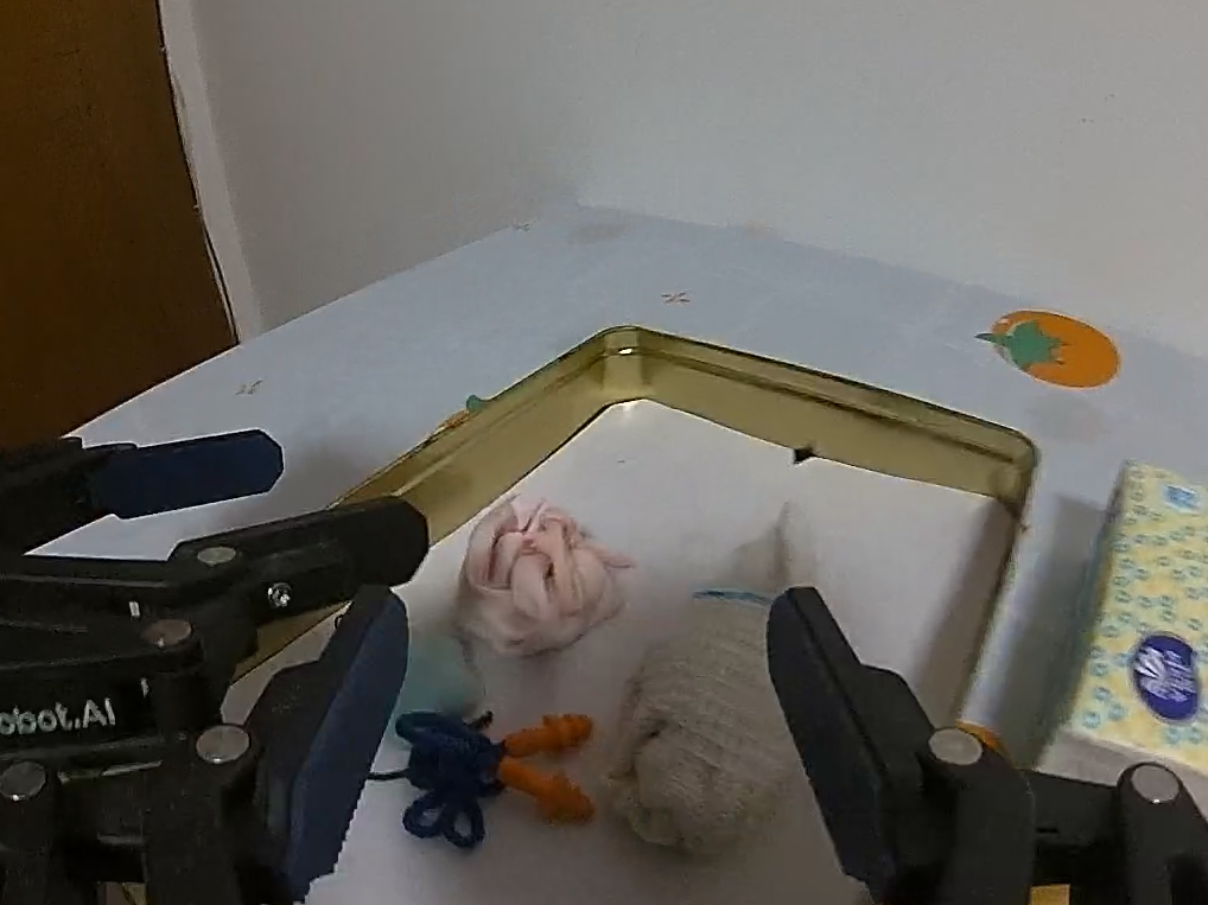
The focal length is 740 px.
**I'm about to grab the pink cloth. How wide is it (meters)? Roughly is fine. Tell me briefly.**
Close to 0.05 m.

